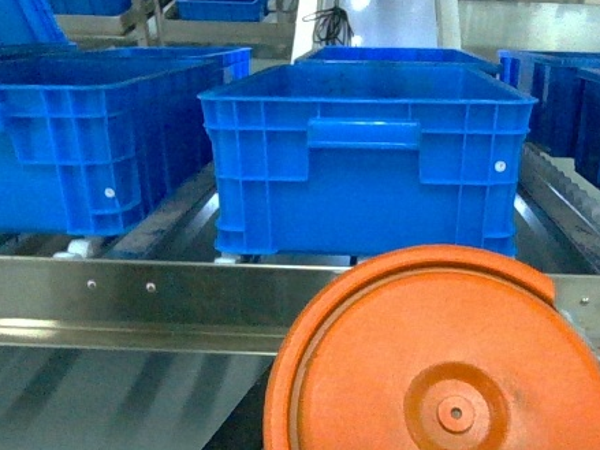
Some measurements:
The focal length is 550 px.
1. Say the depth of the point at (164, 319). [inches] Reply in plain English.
Relative to the camera, the point at (164, 319) sits at a depth of 21.7 inches.
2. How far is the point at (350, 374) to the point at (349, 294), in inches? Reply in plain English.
The Euclidean distance from the point at (350, 374) to the point at (349, 294) measures 0.4 inches.
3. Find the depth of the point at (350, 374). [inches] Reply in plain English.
The point at (350, 374) lies at roughly 2.6 inches from the camera.
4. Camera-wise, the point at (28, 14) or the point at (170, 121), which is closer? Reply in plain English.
Looking at the point at (28, 14) and the point at (170, 121), what sits nearer the lens is the point at (170, 121).
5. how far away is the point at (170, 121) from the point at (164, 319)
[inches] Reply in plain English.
Measured in 3D, the distance from the point at (164, 319) to the point at (170, 121) is 12.4 inches.
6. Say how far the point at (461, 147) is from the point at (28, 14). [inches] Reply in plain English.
A string stretched from the point at (461, 147) to the point at (28, 14) would measure 46.1 inches.
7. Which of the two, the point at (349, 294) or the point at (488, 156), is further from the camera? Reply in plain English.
Between the point at (488, 156) and the point at (349, 294), the one that lies farther from the camera is the point at (488, 156).
